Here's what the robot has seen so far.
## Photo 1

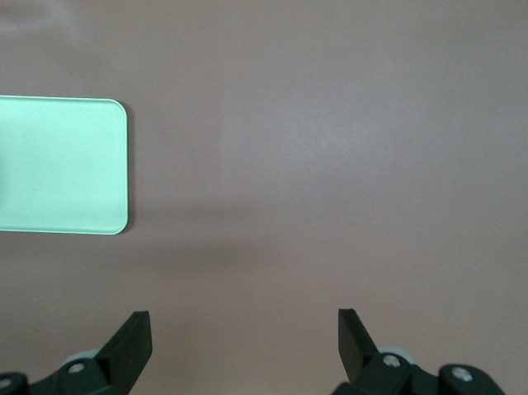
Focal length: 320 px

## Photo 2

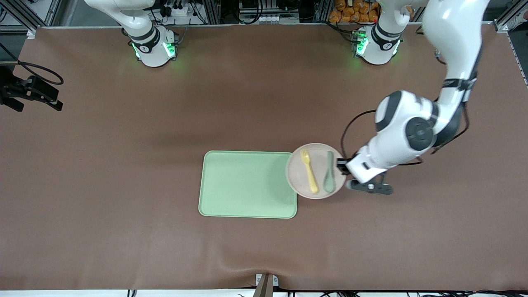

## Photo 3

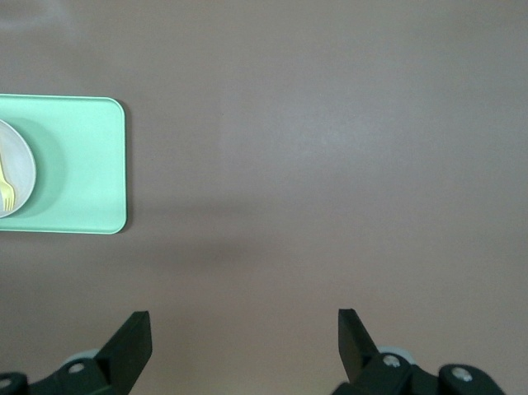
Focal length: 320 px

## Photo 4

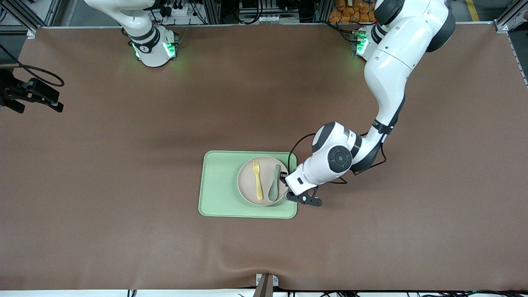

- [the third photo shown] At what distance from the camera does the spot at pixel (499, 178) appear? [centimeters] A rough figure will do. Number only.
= 61
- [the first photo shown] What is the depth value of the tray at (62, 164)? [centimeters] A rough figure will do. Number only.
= 63
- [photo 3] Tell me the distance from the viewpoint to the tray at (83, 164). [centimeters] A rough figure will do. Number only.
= 62
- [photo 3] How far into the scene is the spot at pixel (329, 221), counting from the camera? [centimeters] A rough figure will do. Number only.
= 63
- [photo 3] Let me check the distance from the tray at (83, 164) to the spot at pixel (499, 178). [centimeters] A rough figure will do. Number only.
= 81
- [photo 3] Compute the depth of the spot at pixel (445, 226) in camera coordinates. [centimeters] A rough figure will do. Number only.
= 63
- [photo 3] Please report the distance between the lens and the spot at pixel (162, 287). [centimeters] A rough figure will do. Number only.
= 65
